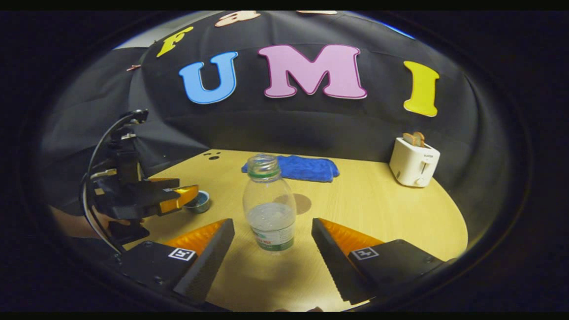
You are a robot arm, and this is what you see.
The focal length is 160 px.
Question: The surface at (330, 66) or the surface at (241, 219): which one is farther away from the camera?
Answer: The surface at (330, 66) is further.

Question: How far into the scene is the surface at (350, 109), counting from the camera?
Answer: That's 20.3 in.

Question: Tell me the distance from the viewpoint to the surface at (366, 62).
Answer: Around 15.2 in.

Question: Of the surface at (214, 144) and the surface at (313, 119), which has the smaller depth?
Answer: I'd say the surface at (313, 119).

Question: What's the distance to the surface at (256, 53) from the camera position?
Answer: Approximately 17.9 in.

